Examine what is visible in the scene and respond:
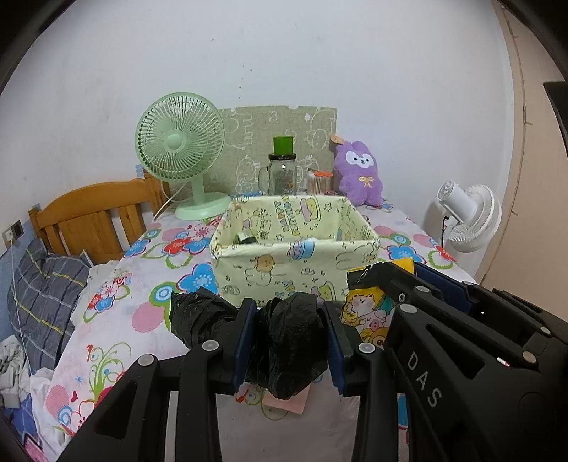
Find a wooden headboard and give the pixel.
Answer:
(96, 213)

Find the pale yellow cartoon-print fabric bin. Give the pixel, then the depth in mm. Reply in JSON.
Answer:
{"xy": [295, 263], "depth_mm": 240}

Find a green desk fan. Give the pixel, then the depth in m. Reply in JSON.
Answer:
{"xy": [181, 149], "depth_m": 0.394}

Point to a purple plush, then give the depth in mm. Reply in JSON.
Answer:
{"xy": [359, 174], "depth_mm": 568}

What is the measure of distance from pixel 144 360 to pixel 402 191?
88.1cm

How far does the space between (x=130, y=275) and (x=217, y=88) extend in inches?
22.18

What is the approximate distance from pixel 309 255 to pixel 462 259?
126.7 cm

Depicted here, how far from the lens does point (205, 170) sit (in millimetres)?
465

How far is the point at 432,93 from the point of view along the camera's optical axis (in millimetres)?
528

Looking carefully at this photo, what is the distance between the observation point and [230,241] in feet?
0.968

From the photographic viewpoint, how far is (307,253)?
0.764ft

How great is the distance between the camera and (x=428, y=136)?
24.61 inches

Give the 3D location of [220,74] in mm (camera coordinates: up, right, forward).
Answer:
(521, -197, 478)

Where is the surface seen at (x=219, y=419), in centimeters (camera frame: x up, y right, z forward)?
(-16.2, -6.3, 15.2)

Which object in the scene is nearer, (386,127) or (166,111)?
(166,111)

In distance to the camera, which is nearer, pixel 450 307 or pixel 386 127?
pixel 450 307

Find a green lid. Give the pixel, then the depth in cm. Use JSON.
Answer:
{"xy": [283, 145], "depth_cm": 50.7}

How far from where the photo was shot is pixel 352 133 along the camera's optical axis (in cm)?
62.0

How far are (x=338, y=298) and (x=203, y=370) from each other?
0.780 feet

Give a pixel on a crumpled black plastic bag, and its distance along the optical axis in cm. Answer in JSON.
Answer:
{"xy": [289, 338], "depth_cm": 8.8}

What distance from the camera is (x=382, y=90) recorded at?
53.7cm

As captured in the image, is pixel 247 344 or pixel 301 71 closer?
pixel 247 344

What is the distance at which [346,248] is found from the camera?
0.232 meters
